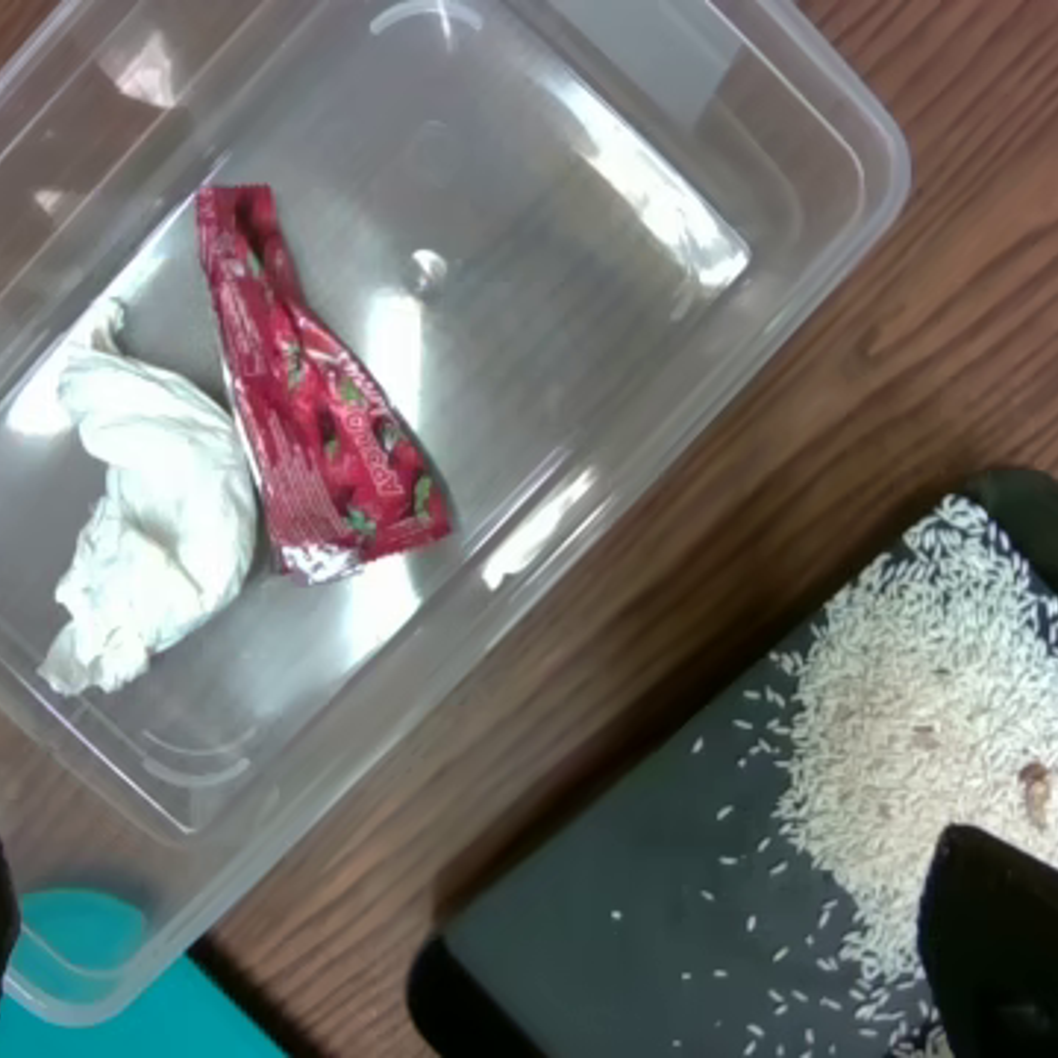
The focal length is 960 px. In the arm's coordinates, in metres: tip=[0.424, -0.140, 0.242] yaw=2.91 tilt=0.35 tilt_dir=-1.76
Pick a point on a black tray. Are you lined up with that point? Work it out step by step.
Black tray: pixel (709, 880)
Going straight down, the gripper lands at: (473, 616)
Gap right in the image: about 0.086 m
Gap up in the image: about -0.113 m
Image right, in the arm's axes = (cos(yaw), sin(yaw)) = (cos(2.91), sin(2.91)) = (-0.973, 0.230)
Image up, in the arm's axes = (-sin(yaw), cos(yaw)) = (-0.230, -0.973)
Move = gap right * image right + gap up * image up = 0.086 * (-0.973, 0.230) + (-0.113) * (-0.230, -0.973) = (-0.058, 0.130) m
New position = tip + move = (0.424, -0.140) + (-0.058, 0.130) = (0.366, -0.010) m
Distance to move = sqrt((-0.058)^2 + 0.130^2) = 0.142 m
Lined up (within 0.02 m)? 0.142 >= 0.02, so no
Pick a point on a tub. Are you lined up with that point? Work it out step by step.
Tub: pixel (765, 148)
Going straight down, the gripper lands at: (473, 616)
Gap right in the image: about 0.086 m
Gap up in the image: about 0.134 m
Image right, in the arm's axes = (cos(yaw), sin(yaw)) = (cos(2.91), sin(2.91)) = (-0.973, 0.230)
Image up, in the arm's axes = (-sin(yaw), cos(yaw)) = (-0.230, -0.973)
Move = gap right * image right + gap up * image up = 0.086 * (-0.973, 0.230) + 0.134 * (-0.230, -0.973) = (-0.114, -0.111) m
New position = tip + move = (0.424, -0.140) + (-0.114, -0.111) = (0.310, -0.251) m
Distance to move = sqrt((-0.114)^2 + (-0.111)^2) = 0.159 m
Lined up (within 0.02 m)? 0.159 >= 0.02, so no
